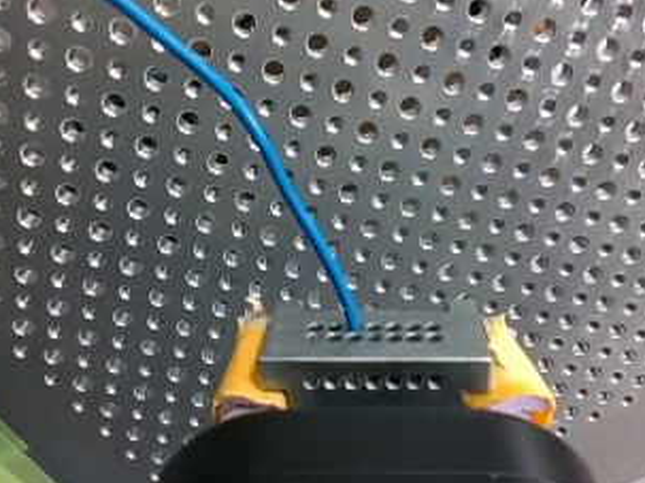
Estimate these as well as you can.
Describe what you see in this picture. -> A shiny metal surface covered in round holes fills most of the view. Near the bottom, a grey metal block with rows of small holes sits between two yellow-orange wrapped pieces, with a black rounded shape in front. A blue cable curves from the top left down to one of the block's holes.
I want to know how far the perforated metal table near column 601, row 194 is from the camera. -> 28.8cm
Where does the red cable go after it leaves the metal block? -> The cable is blue, not red; it runs up to the top left.
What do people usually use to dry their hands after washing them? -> A towel.
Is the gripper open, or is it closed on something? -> It looks closed on the grey metal block, which sits between its two yellow-orange wrapped fingers.
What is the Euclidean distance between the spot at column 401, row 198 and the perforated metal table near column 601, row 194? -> 9.4cm
